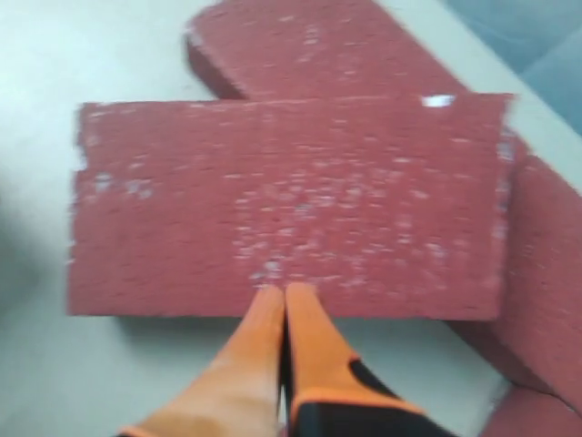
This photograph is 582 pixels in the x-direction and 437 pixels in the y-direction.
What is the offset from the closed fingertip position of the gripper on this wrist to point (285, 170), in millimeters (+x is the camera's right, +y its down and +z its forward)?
(-2, -47, 113)

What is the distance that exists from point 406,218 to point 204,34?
0.182 meters

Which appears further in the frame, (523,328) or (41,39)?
(41,39)

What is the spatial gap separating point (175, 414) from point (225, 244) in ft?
0.582

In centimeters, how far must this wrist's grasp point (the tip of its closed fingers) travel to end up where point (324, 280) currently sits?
11.7

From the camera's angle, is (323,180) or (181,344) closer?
(323,180)

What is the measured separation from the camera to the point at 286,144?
0.764 feet

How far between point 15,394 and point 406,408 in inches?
11.81

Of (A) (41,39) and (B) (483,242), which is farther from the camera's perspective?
(A) (41,39)

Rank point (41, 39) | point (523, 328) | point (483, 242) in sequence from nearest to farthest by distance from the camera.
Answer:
1. point (483, 242)
2. point (523, 328)
3. point (41, 39)

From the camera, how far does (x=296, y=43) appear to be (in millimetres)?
309

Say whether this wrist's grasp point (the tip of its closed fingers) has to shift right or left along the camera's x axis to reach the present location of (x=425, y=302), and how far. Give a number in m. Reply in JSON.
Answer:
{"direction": "right", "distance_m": 0.070}

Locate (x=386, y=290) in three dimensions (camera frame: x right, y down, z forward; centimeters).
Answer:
(5.0, 4.8, 23.3)

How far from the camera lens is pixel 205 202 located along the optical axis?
0.238 m

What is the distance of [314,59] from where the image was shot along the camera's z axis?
30.8cm

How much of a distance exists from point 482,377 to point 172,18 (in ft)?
1.148

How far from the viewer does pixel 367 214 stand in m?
0.231

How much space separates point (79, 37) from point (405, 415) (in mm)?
358

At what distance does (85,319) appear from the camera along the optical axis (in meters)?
0.296

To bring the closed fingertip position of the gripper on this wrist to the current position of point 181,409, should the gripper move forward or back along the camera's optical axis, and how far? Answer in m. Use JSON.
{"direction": "back", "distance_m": 0.056}

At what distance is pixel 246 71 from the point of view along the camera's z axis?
0.982 ft

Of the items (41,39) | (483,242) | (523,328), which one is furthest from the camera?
(41,39)

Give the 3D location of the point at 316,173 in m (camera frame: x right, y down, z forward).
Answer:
(0.013, -0.013, 0.232)

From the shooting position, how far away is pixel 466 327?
29.9 cm

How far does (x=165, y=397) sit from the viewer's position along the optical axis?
0.292 meters

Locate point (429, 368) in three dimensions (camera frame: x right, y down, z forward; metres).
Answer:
(0.097, 0.118, 0.316)

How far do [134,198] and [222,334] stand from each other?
0.385 feet
